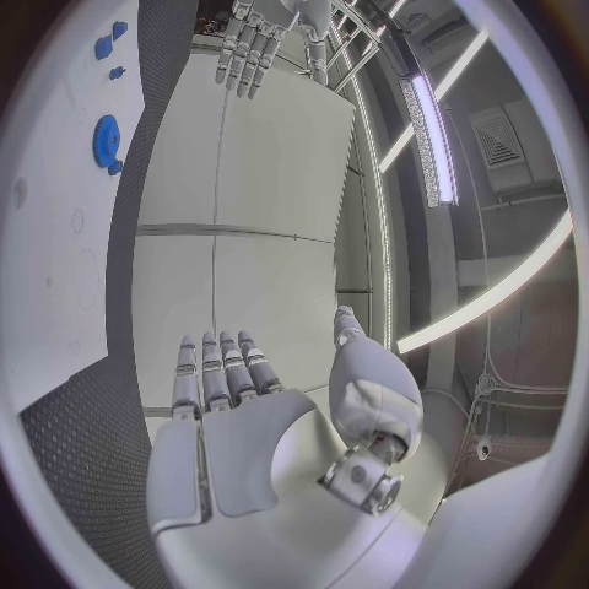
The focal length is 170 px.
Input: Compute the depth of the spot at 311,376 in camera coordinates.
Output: approximately 43.0 inches
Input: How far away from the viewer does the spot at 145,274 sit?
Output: approximately 26.9 inches
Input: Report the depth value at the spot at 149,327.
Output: approximately 26.7 inches
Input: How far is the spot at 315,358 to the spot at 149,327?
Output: approximately 41.3 inches
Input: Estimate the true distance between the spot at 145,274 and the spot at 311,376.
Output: approximately 44.9 inches
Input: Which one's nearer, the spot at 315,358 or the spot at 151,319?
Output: the spot at 151,319
